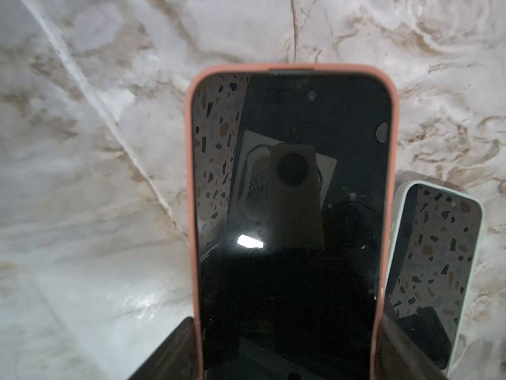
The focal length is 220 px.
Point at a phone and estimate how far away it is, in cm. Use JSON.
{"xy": [292, 128], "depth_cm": 7.4}
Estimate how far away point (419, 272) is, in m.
0.16
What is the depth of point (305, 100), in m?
0.07
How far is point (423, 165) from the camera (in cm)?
16.8
